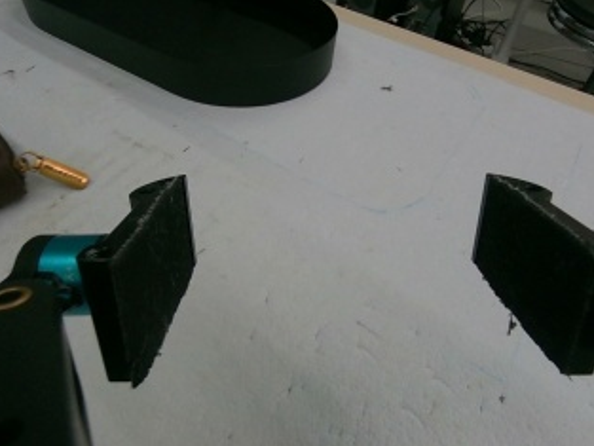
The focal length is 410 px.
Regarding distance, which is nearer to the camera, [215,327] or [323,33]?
[215,327]

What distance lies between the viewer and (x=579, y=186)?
25.5cm

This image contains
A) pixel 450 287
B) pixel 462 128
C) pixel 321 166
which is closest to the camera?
pixel 450 287

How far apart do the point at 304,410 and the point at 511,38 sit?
69.60 inches

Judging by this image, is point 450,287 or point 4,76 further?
point 4,76

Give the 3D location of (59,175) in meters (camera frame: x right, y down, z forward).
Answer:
(-0.130, -0.026, 0.226)

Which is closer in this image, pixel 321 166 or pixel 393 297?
pixel 393 297

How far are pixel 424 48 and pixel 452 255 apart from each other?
25.1 cm

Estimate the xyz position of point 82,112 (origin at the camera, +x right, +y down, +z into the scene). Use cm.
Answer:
(-14.2, -7.3, 27.3)

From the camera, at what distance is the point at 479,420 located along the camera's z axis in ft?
0.521

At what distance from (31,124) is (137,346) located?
0.246 meters

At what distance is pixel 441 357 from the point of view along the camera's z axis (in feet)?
0.575

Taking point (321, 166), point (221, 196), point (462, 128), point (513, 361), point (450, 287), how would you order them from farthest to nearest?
1. point (462, 128)
2. point (321, 166)
3. point (221, 196)
4. point (450, 287)
5. point (513, 361)

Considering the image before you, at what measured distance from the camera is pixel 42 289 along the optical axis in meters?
0.069

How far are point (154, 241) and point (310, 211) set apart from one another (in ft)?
0.475

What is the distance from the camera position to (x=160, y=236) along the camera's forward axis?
9.1 centimetres

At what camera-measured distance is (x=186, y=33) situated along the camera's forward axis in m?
0.358

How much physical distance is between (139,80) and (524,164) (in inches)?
10.84

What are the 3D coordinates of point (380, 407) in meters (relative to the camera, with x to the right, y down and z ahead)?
(0.033, 0.072, 0.160)

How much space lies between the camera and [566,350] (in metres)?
0.080

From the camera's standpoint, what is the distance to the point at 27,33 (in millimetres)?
340

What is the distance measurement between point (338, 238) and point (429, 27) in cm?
156.4

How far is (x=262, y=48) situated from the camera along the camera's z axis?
0.346 meters
